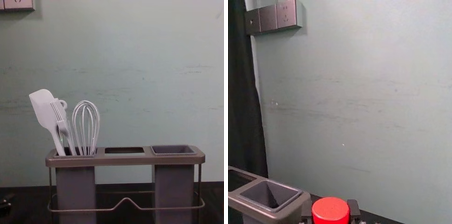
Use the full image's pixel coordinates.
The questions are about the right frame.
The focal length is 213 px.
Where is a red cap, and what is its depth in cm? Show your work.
Pixel: (331, 220)
Opposite edges: (312, 221), (349, 221)
Apparent size = 349 − 312 = 37 px
Actual size ≈ 2.5 cm
Depth = focal length × actual size ÷ apparent size = 213 × 2.5 ÷ 37 = 14.4 cm
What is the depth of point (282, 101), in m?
0.920
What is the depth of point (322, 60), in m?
0.776
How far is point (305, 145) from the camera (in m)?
0.912
